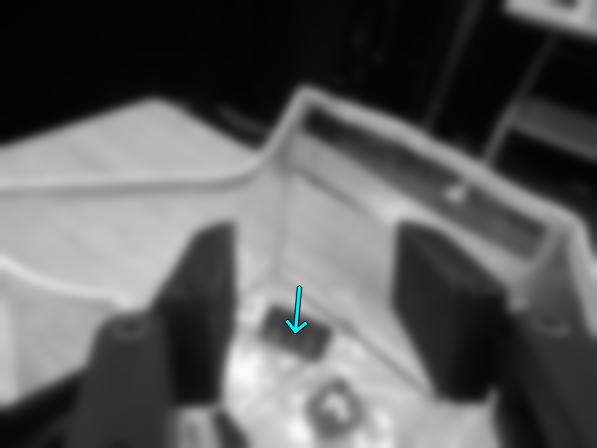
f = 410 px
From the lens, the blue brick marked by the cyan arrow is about 14 inches away.
